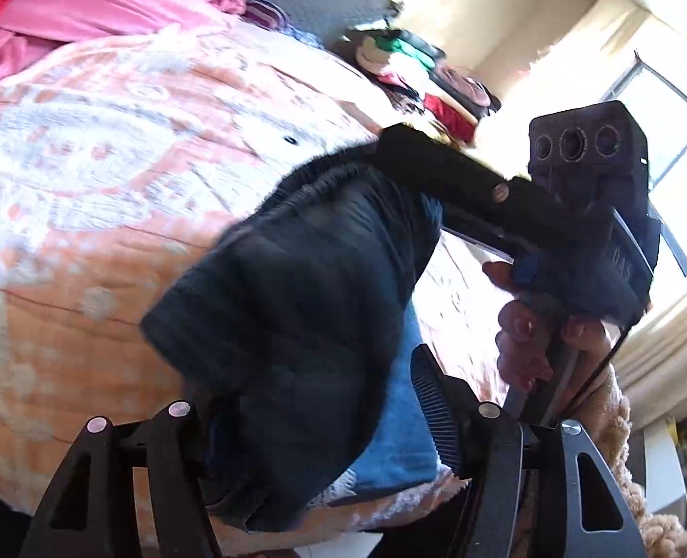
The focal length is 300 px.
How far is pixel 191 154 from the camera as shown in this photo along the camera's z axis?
26.2 centimetres

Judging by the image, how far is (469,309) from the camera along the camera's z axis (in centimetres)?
40.6

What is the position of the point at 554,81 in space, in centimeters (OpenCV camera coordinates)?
(149.7, -137.7, 137.0)

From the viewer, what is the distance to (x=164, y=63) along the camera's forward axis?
1.128ft

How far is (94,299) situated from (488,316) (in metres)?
0.483

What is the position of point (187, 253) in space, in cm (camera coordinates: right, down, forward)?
(-11.5, -1.9, 20.0)

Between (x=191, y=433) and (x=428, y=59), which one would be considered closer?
(x=191, y=433)

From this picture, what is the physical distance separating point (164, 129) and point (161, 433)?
31.8 cm

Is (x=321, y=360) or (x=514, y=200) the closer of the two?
(x=514, y=200)

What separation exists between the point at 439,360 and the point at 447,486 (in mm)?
148

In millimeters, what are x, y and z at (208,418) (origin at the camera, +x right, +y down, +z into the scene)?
(-37, 39, 70)

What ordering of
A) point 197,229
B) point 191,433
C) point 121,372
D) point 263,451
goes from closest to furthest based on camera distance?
point 191,433 → point 263,451 → point 121,372 → point 197,229

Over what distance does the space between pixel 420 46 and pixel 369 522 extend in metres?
2.142

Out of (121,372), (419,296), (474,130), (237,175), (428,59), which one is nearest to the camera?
(121,372)

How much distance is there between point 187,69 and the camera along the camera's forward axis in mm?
367

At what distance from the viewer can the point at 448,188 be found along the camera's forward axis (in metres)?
0.084

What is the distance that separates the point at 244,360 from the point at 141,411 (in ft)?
0.312

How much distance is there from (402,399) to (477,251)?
39.9 cm

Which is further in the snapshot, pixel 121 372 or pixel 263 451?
pixel 121 372

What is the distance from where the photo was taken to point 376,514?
0.663ft

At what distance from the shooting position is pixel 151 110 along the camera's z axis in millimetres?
248

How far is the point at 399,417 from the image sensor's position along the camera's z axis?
22.1 centimetres

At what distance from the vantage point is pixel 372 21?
149.8cm
